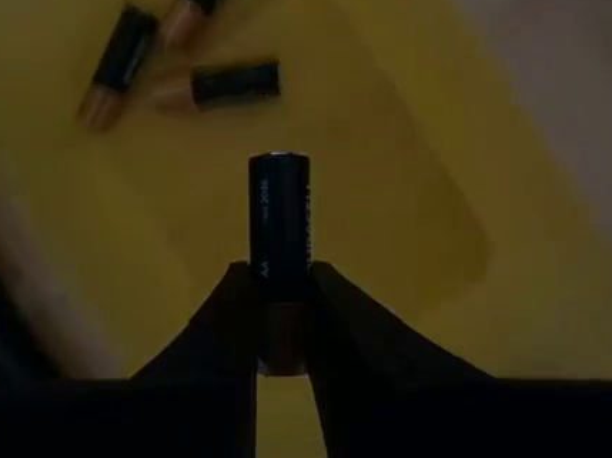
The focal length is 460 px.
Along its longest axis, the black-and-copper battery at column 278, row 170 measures 4.5 centimeters.
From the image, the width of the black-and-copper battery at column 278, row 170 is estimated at 1.2 centimeters.
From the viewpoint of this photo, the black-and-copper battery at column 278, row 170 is 9.6 centimeters away.
